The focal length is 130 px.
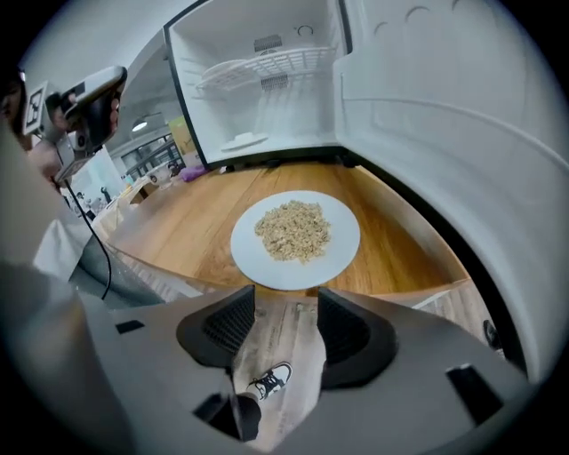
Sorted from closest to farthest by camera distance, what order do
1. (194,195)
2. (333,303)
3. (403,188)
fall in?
1. (333,303)
2. (403,188)
3. (194,195)

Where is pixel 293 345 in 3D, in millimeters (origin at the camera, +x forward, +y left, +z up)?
(556, -48, -638)

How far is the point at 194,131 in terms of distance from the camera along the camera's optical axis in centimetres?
27.7

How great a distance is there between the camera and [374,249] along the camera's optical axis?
13.0 centimetres

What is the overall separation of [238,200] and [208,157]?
218mm

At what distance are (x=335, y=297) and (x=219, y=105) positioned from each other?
0.560m

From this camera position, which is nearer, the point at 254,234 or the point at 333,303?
the point at 333,303

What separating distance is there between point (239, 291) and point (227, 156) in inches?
14.11

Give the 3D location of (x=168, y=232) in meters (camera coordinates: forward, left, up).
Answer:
(0.213, 0.226, -0.018)

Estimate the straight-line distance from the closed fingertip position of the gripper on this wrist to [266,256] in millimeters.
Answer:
39

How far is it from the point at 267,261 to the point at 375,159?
15.6 centimetres

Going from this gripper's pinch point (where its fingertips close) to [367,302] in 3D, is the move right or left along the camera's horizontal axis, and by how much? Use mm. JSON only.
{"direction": "right", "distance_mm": 57}

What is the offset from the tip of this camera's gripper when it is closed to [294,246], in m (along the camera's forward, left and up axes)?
(0.031, -0.018, 0.029)

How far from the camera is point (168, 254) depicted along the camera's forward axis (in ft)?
0.559

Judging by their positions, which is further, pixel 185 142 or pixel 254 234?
pixel 185 142

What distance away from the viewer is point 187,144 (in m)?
0.492

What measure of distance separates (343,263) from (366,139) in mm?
186

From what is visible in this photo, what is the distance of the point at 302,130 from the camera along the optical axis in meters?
0.419

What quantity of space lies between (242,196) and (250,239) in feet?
0.417

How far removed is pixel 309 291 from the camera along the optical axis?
11.0 centimetres

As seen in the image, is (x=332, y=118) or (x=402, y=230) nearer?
(x=402, y=230)

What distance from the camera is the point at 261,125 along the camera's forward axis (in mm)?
427

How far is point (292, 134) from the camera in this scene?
41.2cm

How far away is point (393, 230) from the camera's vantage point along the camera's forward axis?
0.142 metres

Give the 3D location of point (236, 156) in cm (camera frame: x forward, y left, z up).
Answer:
(32.5, 12.9, 17.7)

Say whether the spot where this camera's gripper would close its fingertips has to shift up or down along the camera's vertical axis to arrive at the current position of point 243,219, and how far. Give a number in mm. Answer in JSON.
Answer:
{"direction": "up", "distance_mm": 59}

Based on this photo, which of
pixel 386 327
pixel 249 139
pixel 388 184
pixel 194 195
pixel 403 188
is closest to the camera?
pixel 386 327
